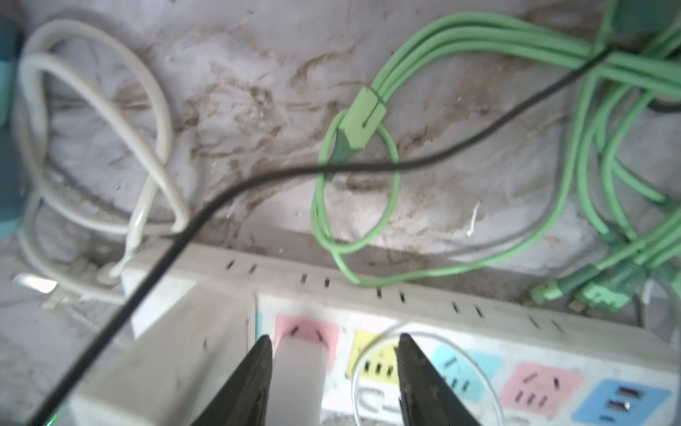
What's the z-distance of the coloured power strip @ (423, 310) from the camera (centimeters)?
12.4

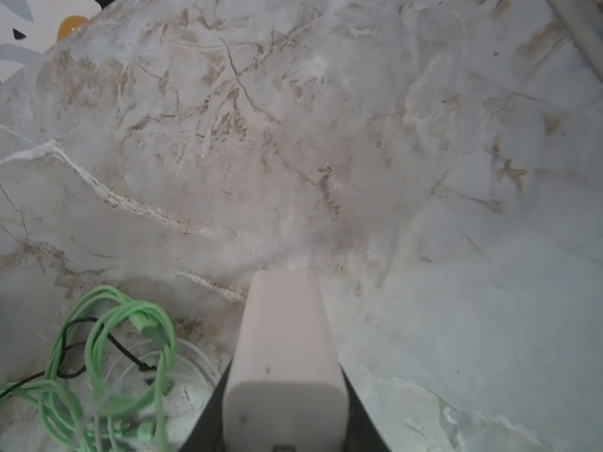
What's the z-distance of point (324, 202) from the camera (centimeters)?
18.1

